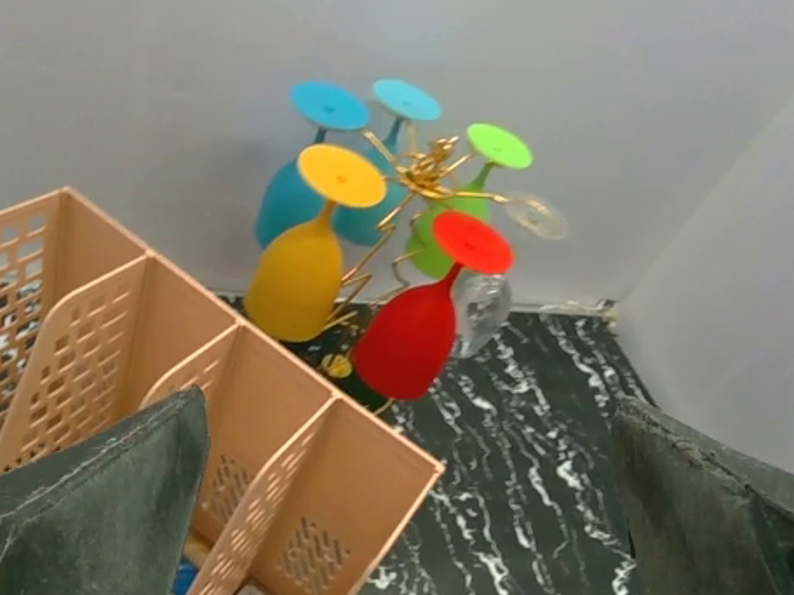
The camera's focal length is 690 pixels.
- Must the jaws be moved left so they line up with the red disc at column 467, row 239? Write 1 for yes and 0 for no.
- 0
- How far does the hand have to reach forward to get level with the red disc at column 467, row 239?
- The along-axis distance from the fingertips to the red disc at column 467, row 239 works out to 13.1 inches.
